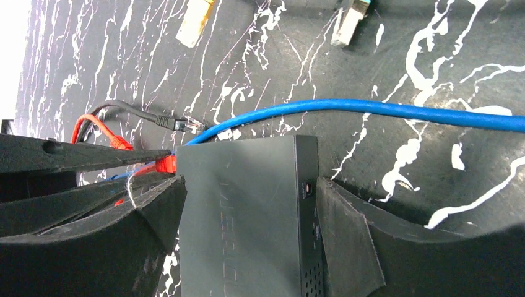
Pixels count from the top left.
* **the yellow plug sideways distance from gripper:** 3.2 cm left
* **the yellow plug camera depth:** 16.8 cm
